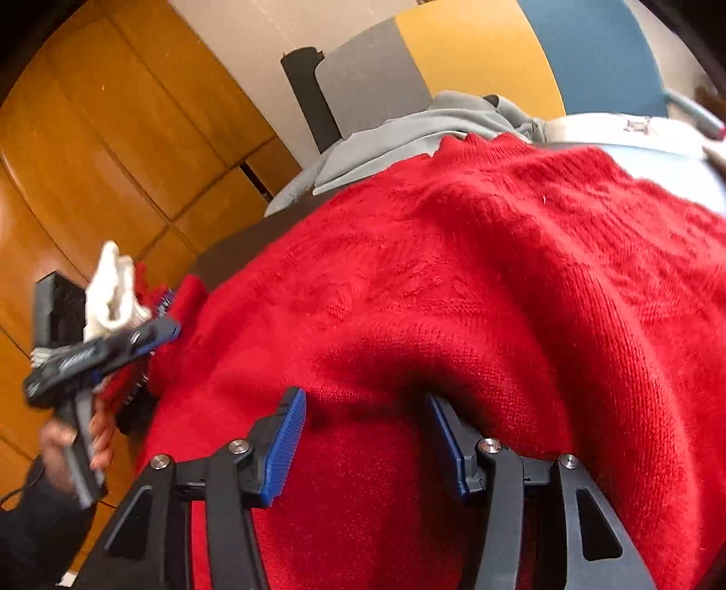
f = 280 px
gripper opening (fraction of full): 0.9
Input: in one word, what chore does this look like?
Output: laundry
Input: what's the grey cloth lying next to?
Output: it's next to the red knit fabric, just behind it.
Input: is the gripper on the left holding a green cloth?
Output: no, the cloth it's holding is white
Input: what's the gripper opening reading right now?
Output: 0.9 of fully open
Input: Distance from pixel (196, 360) to the red knit sweater located at (454, 282)?
Output: Best guess: 253 mm.
